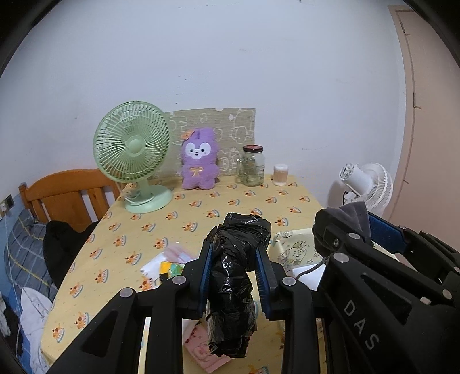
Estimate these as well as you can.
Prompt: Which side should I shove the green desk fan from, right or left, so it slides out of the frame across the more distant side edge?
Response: left

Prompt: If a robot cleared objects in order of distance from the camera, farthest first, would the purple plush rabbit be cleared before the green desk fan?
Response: yes

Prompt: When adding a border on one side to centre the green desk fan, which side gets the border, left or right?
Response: left

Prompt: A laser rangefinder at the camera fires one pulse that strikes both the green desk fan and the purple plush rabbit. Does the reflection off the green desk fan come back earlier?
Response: yes

